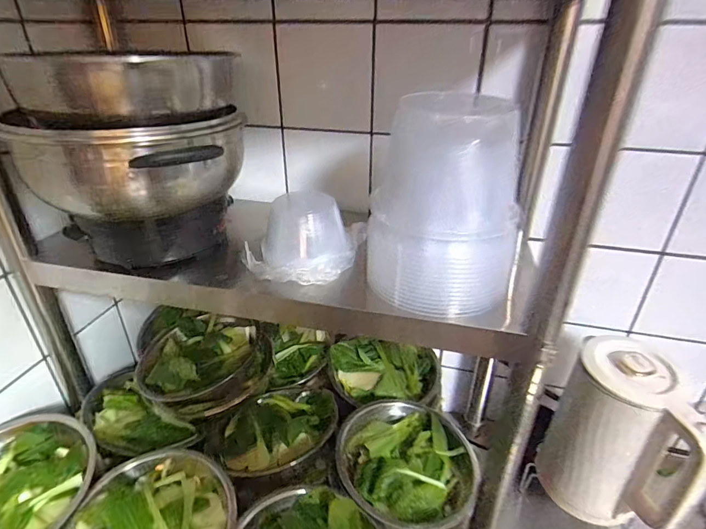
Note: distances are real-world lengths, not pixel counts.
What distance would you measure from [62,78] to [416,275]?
408 millimetres

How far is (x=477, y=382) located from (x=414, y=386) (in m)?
0.150

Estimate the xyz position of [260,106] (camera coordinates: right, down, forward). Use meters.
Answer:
(-0.149, -0.256, 0.672)

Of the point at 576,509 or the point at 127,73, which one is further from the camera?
the point at 576,509

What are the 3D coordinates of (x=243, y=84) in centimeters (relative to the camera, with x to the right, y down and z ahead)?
(-17.3, -28.6, 65.9)

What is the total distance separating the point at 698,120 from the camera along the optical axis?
629 mm

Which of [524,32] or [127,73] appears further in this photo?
[524,32]

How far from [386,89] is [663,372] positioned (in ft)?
1.756

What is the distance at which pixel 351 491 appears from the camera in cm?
52.3

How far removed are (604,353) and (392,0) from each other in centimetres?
56.2

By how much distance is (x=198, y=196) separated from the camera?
0.517 m

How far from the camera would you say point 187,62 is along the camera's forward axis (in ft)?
1.493

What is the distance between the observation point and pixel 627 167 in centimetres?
67.9

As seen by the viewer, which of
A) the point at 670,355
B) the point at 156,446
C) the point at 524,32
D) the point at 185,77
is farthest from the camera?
the point at 670,355

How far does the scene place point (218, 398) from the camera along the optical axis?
633mm

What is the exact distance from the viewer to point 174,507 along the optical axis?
506 millimetres

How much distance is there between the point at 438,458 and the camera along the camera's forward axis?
58.1 centimetres

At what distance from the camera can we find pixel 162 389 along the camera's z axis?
631mm

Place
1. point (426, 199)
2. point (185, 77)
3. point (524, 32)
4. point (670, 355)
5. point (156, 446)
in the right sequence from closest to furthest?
point (426, 199)
point (185, 77)
point (524, 32)
point (156, 446)
point (670, 355)

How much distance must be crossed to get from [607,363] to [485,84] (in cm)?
41.7

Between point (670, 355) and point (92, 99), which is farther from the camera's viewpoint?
point (670, 355)

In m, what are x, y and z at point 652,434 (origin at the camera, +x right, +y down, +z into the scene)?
(0.368, 0.209, 0.510)

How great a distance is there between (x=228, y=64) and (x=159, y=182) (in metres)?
0.163
